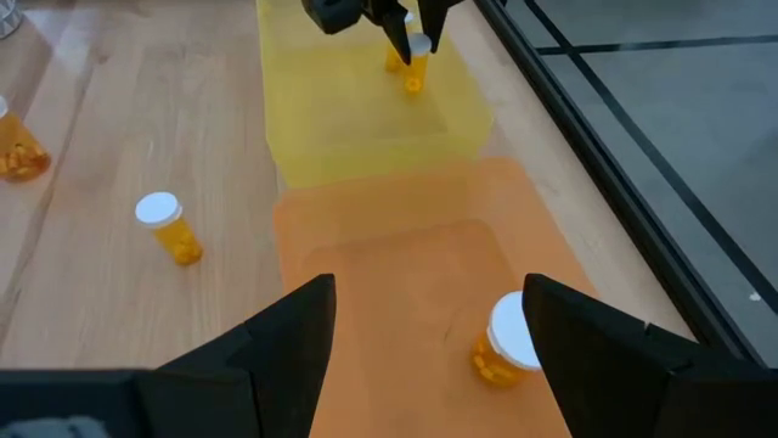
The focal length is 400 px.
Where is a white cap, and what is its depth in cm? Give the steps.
Position in the image: (508, 330)
Endpoints: (501, 299), (518, 366)
Span in the image = √((518 − 501)² + (366 − 299)²) = 69 px
Real span ≈ 3.8 cm
Distance = focal length × real span ÷ span in the image = 400 × 3.8 ÷ 69 = 22.0 cm
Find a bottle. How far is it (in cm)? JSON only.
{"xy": [26, 159], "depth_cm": 33.1}
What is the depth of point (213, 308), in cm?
28.6
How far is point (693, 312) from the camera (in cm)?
30.0
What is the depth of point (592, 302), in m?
0.09
